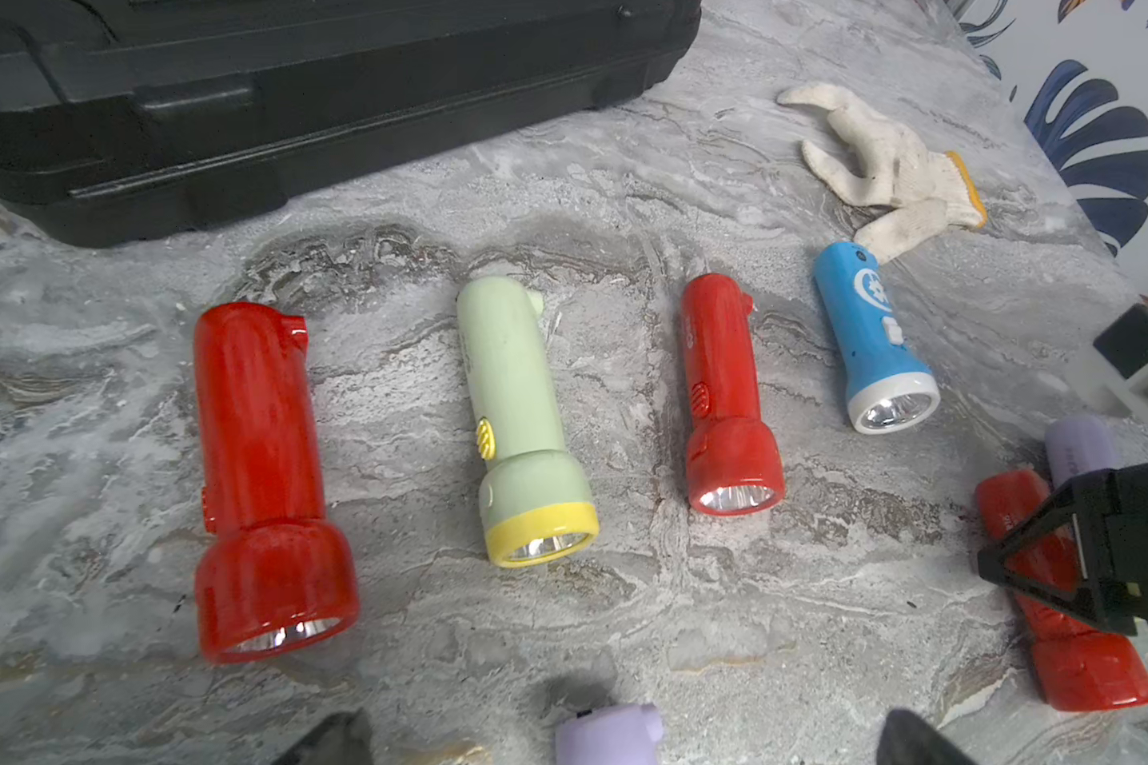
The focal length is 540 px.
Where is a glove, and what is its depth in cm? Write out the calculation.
Position in the image: (921, 181)
Edge pixels: (835, 85), (930, 236)
Size in pixels = √((930 − 835)² + (236 − 85)²) = 178 px
Physical size ≈ 13.4 cm
Depth = focal length × physical size ÷ size in pixels = 540 × 13.4 ÷ 178 = 40.7 cm
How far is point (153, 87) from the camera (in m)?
0.183
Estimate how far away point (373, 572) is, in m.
0.215
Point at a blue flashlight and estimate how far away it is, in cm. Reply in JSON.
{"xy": [889, 395], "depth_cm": 29.3}
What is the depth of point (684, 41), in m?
0.344
